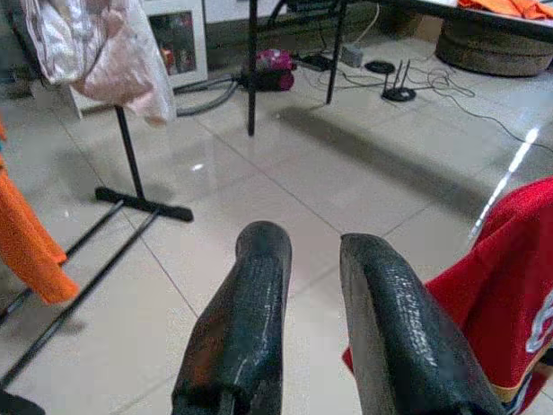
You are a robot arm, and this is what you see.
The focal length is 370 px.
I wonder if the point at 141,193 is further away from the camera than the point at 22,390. yes
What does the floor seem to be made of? The floor seems to be made of shiny, light-coloured tiles.
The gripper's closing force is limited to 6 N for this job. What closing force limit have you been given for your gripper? My gripper's closing force is limited to 6 N.
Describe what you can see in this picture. My two dark gripper fingers point out over a pale, glossy floor, with a black metal stand and orange fabric on the left, red fabric on the right, and table legs, cables and a pink device in the background.
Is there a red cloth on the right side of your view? Yes, there is.
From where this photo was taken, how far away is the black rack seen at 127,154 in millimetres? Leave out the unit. 1069
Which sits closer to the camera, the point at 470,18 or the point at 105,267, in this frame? point at 470,18
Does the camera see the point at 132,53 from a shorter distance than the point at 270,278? no
